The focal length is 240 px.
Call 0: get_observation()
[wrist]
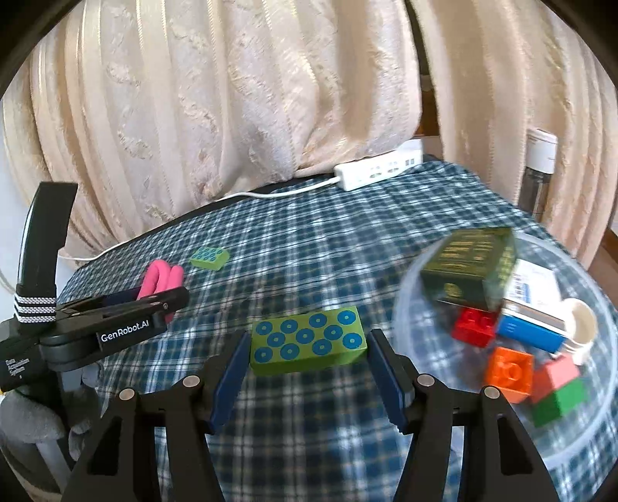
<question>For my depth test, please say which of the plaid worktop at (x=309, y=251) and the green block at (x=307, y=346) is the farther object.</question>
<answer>the plaid worktop</answer>
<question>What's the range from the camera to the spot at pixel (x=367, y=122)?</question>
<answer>~32.5 cm</answer>
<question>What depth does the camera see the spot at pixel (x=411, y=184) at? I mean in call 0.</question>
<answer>~37.2 cm</answer>
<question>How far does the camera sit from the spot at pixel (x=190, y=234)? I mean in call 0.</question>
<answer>~41.8 cm</answer>
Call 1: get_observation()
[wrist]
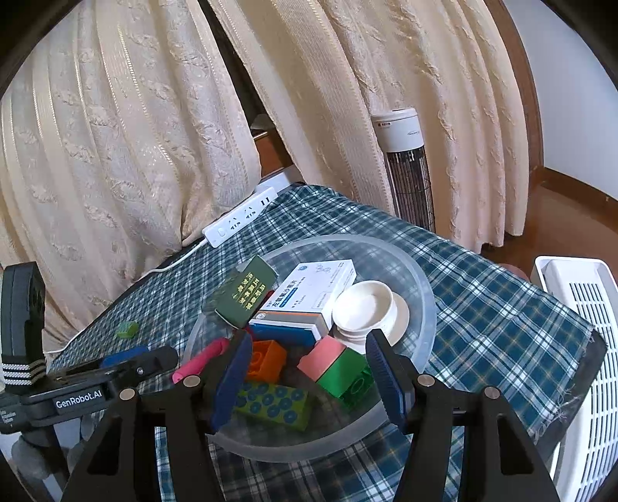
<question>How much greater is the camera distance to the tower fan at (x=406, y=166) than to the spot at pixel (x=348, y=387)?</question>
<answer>~39.3 cm</answer>
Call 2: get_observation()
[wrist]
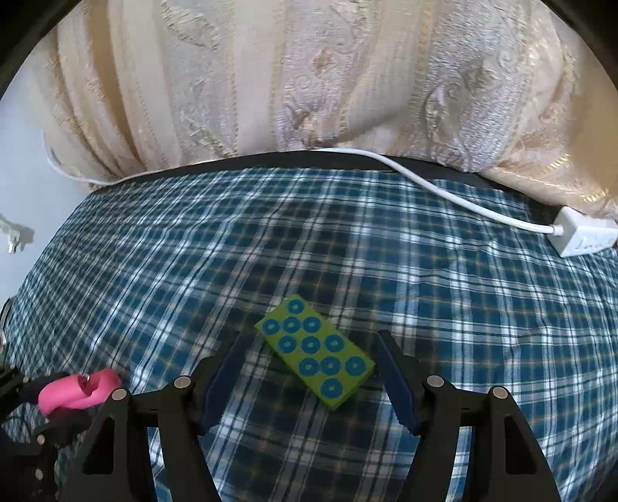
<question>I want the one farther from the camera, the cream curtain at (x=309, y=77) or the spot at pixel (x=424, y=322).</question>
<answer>the cream curtain at (x=309, y=77)</answer>
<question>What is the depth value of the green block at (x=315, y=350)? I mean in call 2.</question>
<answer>~11.0 cm</answer>
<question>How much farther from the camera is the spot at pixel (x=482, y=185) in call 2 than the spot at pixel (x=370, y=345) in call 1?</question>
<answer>9.7 cm</answer>
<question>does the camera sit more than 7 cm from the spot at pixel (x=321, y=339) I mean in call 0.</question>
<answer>yes</answer>
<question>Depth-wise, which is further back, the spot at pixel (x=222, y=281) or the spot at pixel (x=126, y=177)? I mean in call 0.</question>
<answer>the spot at pixel (x=126, y=177)</answer>
